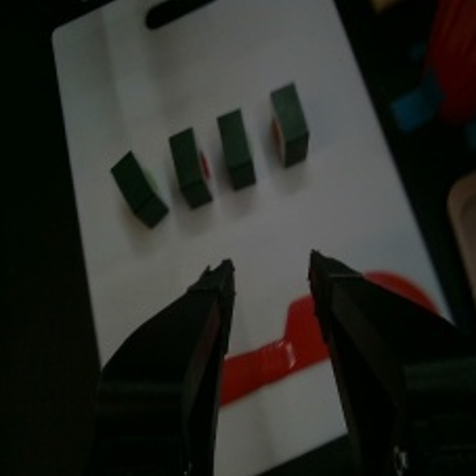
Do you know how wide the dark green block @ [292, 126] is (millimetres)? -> 22 millimeters
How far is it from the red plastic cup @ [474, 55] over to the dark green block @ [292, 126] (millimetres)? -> 120 millimeters
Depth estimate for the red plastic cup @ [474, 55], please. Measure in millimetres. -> 204 millimeters
